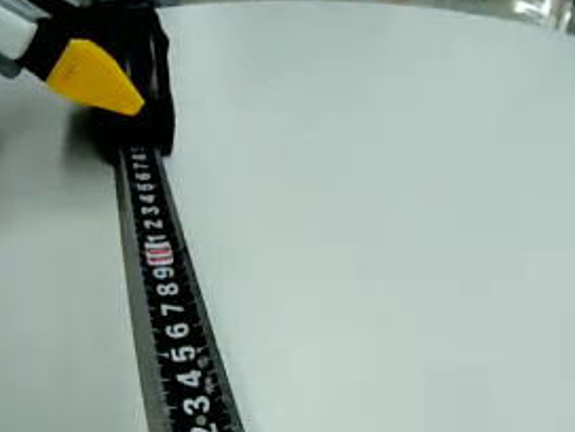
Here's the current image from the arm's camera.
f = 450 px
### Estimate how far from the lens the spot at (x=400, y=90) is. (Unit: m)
About 0.347 metres.

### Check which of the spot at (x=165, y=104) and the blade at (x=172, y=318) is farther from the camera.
The spot at (x=165, y=104).

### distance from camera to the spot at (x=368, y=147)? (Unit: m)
About 0.272 metres.

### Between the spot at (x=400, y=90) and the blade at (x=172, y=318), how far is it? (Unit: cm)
About 27.5 centimetres.

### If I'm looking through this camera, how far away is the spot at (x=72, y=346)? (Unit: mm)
About 151 millimetres.

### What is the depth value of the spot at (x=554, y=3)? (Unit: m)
About 4.092 metres.

